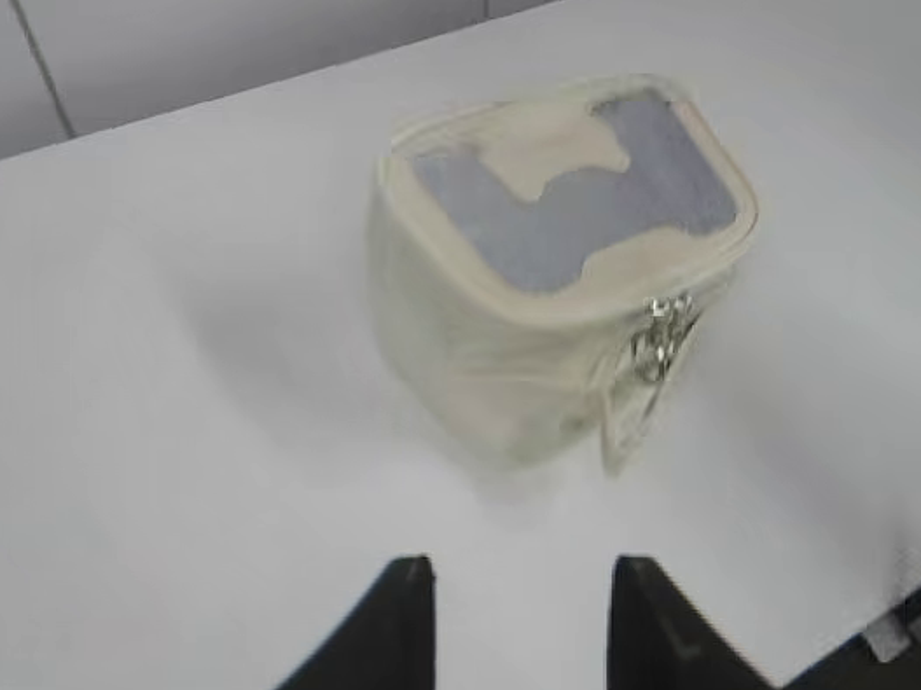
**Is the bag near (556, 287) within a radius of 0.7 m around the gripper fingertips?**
Yes

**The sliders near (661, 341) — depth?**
The estimated depth of the sliders near (661, 341) from the camera is 0.466 m.

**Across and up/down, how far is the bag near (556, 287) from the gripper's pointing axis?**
In gripper coordinates, pointing the fingers straight at the bag near (556, 287) calls for a shift of 0.021 m right and 0.033 m down.

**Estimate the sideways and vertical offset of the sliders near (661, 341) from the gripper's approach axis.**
The in-plane displacement from the gripper axis to the sliders near (661, 341) amounts to 0.081 m right and 0.072 m down.

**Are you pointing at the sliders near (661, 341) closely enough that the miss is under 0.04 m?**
No

